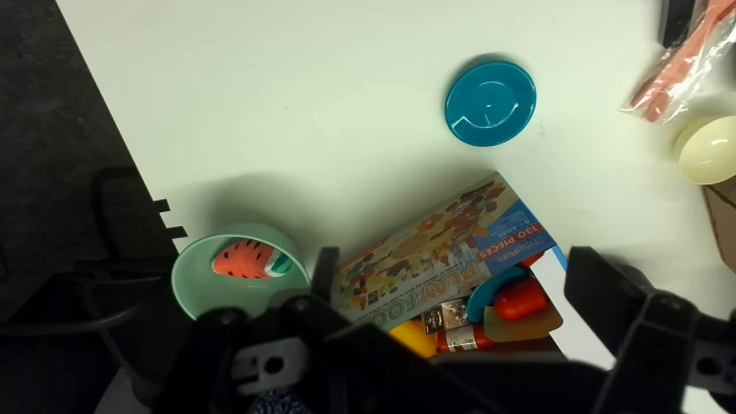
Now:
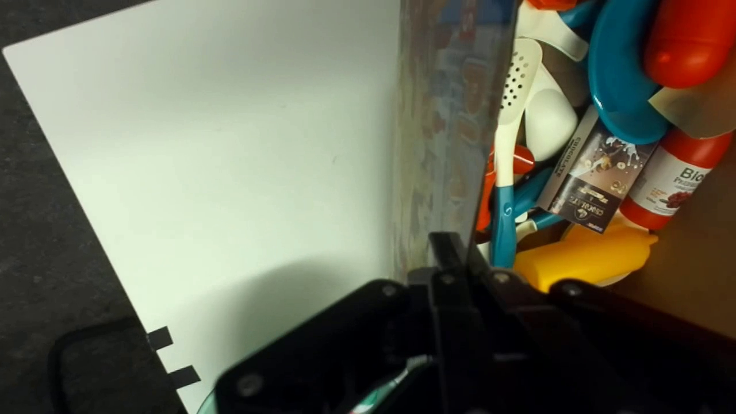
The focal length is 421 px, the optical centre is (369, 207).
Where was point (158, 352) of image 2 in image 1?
[161, 213]
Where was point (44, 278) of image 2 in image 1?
[85, 120]
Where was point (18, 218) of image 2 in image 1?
[62, 64]
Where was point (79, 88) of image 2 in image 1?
[106, 28]
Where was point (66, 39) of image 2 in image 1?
out of view
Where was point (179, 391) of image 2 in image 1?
[174, 240]
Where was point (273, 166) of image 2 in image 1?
[242, 105]
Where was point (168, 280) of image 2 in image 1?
[167, 169]
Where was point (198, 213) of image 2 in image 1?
[188, 128]
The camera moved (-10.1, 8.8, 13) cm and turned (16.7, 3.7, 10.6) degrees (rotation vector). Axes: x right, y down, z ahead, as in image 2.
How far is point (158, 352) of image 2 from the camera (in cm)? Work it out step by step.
Match in image 1: (161, 213)
Lens distortion: small
With the camera's turn undone = (161, 213) rotated by (-16.7, -3.7, -10.6) degrees = (128, 388)
Disparity in y = 388 - 352 = 36 px
Pixels from centre = 388 - 207 = 181 px
Depth = (focal length * move down - pixels from centre * move ahead) / disparity = (421 * 8.8 - 181 * 13) / 36 = (3704.8 - 2353) / 36 = 1351.8 / 36 = 37.5 cm
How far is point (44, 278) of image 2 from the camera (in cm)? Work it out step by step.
Match in image 1: (85, 120)
Lens distortion: small
With the camera's turn undone = (85, 120) rotated by (-16.7, -3.7, -10.6) degrees = (43, 301)
Disparity in y = 301 - 278 = 23 px
Pixels from centre = 301 - 207 = 94 px
Depth = (focal length * move down - pixels from centre * move ahead) / disparity = (421 * 8.8 - 94 * 13) / 23 = (3704.8 - 1222) / 23 = 2482.8 / 23 = 107.9 cm
